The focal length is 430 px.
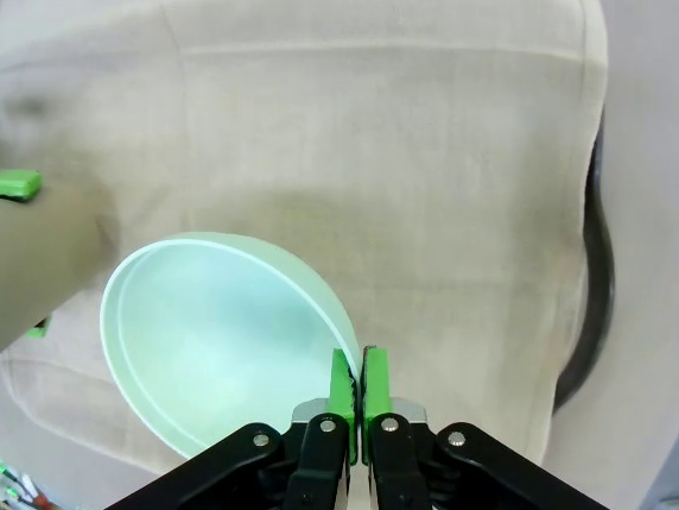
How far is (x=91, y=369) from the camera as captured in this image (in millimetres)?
275

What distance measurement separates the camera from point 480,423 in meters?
0.222

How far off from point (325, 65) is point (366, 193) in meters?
0.063

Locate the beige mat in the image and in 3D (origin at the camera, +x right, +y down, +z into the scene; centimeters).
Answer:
[385, 139], at (2.1, -5.3, 19.4)

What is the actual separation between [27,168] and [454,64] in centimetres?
27.3

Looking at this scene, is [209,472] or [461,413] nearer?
[209,472]

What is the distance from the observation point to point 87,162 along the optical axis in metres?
0.226

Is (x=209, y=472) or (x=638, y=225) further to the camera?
(x=638, y=225)

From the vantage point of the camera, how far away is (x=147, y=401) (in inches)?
6.92

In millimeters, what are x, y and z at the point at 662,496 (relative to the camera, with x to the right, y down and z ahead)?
(255, 192, 232)

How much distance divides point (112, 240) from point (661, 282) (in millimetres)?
316

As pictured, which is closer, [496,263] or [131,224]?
[496,263]

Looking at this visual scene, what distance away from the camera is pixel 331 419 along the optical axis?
4.29 inches

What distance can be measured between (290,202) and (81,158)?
138 millimetres

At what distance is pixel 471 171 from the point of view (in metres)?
0.191

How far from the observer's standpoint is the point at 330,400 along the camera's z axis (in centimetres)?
12.1

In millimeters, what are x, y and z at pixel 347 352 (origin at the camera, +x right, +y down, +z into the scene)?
(2, 31, 135)

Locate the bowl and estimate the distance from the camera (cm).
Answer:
(224, 341), 17.9 cm

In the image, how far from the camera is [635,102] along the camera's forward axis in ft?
0.545
